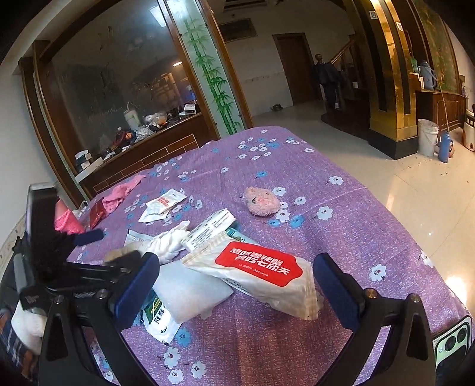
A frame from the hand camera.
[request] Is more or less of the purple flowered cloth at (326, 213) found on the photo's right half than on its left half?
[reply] more
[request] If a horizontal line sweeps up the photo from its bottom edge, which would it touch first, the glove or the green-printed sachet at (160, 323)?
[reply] the green-printed sachet
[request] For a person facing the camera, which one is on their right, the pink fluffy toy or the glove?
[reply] the glove
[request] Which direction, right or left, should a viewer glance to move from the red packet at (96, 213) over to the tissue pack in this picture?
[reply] right
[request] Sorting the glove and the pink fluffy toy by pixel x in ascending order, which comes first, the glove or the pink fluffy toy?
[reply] the glove
